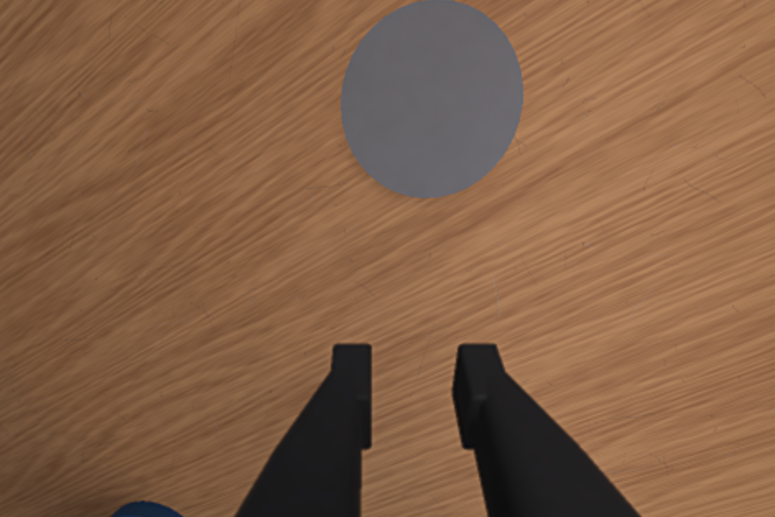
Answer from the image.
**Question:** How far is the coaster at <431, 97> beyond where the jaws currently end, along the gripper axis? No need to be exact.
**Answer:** 192 mm

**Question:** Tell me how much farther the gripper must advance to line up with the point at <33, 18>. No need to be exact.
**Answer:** 249 mm

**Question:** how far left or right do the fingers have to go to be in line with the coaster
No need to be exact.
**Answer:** 23 mm right

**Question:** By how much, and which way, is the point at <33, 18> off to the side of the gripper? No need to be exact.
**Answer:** 212 mm left

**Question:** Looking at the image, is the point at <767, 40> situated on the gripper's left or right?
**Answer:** right

